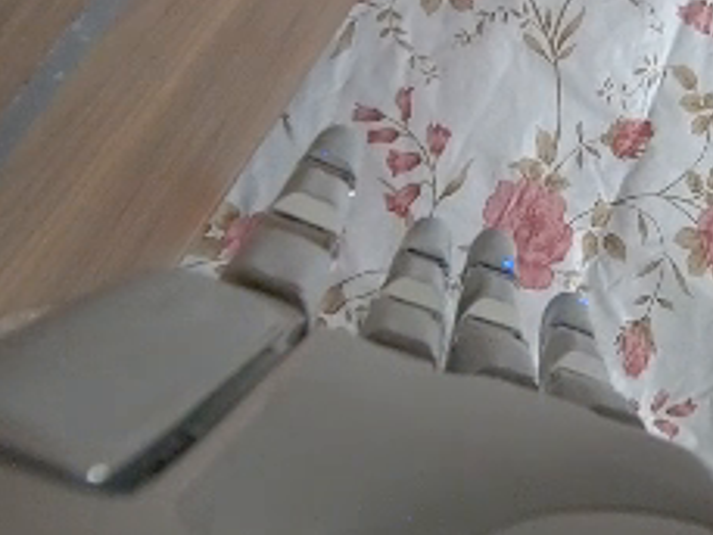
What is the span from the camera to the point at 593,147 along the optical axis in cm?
56.1

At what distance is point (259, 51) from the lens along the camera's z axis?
0.431 m

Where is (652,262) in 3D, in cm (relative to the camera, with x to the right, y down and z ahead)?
(24.9, -0.2, 54.9)

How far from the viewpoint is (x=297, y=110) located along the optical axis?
1.879ft

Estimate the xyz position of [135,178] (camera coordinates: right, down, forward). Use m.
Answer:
(-0.100, -0.042, 0.389)

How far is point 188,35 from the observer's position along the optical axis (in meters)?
0.346

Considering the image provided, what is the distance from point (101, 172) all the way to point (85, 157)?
20 millimetres

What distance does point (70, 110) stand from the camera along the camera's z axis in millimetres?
302

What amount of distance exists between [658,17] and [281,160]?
13.37 inches

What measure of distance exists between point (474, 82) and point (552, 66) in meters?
0.069

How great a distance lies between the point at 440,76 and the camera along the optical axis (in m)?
0.565

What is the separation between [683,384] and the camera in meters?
0.543

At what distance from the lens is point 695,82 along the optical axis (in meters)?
0.559

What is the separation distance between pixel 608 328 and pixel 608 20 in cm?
24.9

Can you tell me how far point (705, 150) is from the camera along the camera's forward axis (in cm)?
55.5

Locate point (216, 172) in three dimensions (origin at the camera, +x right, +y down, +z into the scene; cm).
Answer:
(-8.2, -5.8, 49.3)
